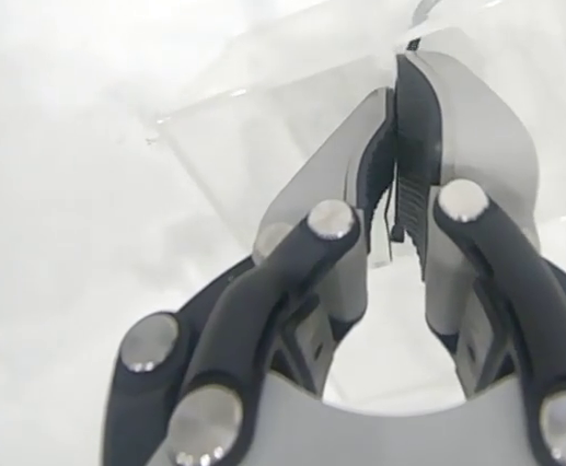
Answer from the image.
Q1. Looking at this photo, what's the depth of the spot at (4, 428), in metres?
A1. Approx. 0.274 m

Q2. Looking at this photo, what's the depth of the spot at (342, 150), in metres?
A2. Approx. 0.100 m

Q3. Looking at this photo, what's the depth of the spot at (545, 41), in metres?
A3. Approx. 0.109 m

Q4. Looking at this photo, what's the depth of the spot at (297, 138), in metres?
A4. Approx. 0.146 m

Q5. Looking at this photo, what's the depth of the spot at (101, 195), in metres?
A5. Approx. 0.176 m

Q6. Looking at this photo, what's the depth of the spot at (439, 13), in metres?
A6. Approx. 0.111 m

